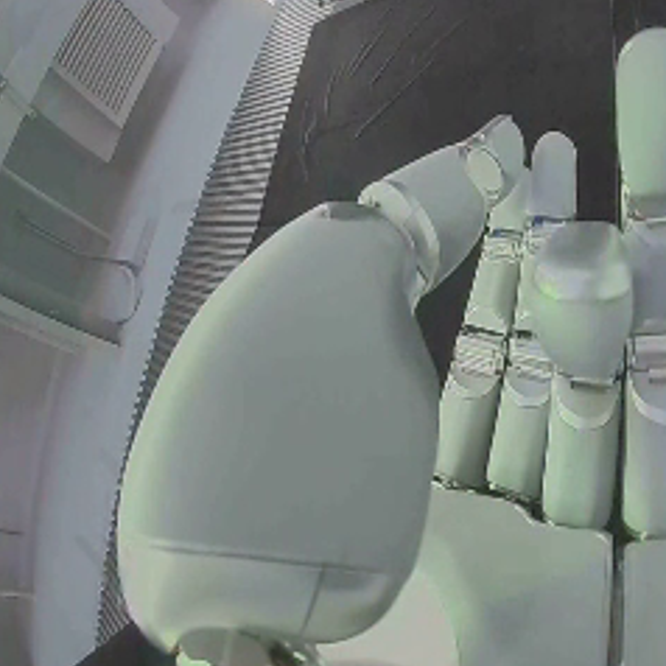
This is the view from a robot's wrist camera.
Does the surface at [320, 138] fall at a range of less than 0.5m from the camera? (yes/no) No.
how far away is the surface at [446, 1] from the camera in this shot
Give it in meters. 0.900m.
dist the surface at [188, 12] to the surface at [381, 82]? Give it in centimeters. 141.9cm.
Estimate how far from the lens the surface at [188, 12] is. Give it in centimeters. 169.5cm.
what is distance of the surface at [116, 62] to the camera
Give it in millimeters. 1473mm.
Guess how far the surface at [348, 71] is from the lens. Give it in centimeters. 108.0cm.
